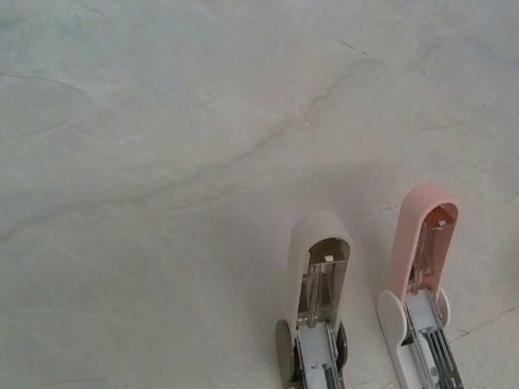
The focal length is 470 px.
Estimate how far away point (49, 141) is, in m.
0.23
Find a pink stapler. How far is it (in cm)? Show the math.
Location: (412, 308)
Edge pixels: (377, 302), (446, 300)
Span in the image = √((446 - 377)² + (302 - 300)²) = 69 px
Real span ≈ 3.4 cm
Distance from the camera = focal length × real span / span in the image = 470 × 3.4 / 69 = 23.2 cm
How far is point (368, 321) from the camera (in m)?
0.24
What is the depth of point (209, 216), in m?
0.24
